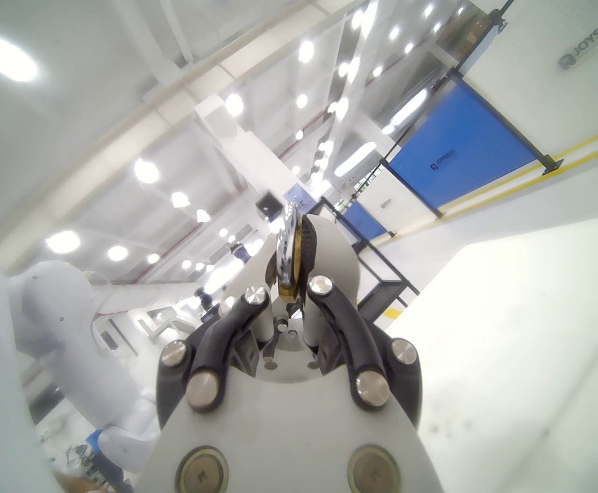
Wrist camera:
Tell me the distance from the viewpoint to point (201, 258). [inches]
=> 260.7 in
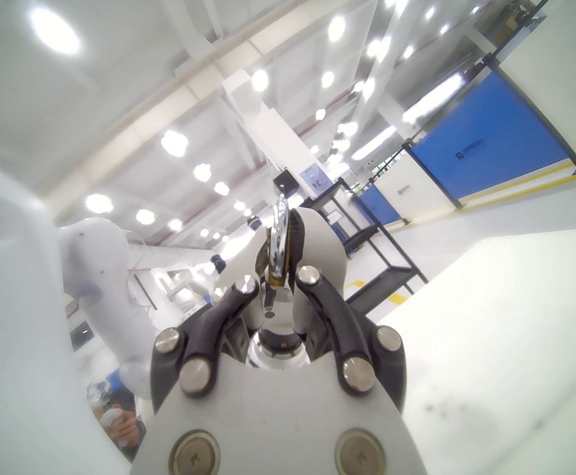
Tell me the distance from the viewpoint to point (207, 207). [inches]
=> 236.3 in
